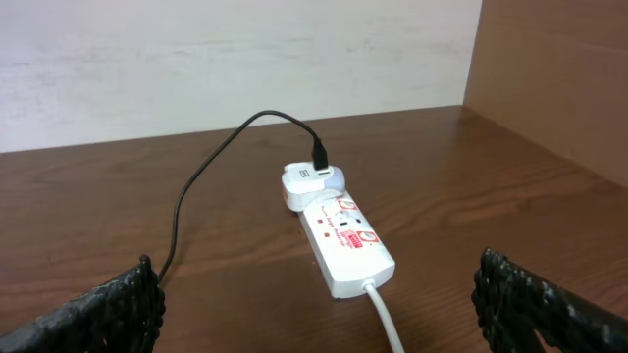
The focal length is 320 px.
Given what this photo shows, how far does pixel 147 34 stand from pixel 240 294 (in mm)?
428

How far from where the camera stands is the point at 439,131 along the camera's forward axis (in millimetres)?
585

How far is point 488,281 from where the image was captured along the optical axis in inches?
3.29

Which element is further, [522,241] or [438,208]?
[438,208]

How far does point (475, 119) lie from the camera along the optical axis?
63.9cm

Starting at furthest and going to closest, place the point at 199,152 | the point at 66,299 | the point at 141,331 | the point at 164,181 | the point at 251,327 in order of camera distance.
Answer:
1. the point at 199,152
2. the point at 164,181
3. the point at 66,299
4. the point at 251,327
5. the point at 141,331

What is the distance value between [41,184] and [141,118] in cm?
17.7

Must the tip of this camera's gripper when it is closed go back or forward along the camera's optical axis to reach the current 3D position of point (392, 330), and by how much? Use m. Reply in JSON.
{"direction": "forward", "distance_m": 0.149}

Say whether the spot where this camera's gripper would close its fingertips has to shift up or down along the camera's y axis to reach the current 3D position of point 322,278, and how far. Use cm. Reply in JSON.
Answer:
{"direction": "down", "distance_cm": 6.4}

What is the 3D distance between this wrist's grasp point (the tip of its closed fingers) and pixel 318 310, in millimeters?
196

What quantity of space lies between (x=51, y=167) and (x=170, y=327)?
1.251 feet

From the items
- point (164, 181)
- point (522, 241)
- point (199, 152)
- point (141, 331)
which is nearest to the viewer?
point (141, 331)

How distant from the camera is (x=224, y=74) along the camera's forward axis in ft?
1.800

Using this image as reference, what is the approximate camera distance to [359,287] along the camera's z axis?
28.0 cm

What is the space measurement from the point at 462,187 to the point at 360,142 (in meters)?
0.183

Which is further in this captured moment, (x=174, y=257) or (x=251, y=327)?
(x=174, y=257)

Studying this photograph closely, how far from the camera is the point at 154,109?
548 millimetres

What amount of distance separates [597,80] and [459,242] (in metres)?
0.315

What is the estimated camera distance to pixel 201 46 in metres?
0.518

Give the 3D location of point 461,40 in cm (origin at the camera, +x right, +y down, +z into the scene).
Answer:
(30.0, -26.8, 63.0)

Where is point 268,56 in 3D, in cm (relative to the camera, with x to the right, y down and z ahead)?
(-7.4, -20.6, 55.2)

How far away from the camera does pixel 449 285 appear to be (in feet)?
0.973

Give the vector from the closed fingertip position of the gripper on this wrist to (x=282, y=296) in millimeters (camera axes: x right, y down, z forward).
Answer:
(-26, 74, 190)

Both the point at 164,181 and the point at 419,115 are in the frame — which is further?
the point at 419,115

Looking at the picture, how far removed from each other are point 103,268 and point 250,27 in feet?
1.341

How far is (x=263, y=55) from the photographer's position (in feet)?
1.801

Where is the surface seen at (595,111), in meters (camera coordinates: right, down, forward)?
(0.395, -0.089, 0.438)
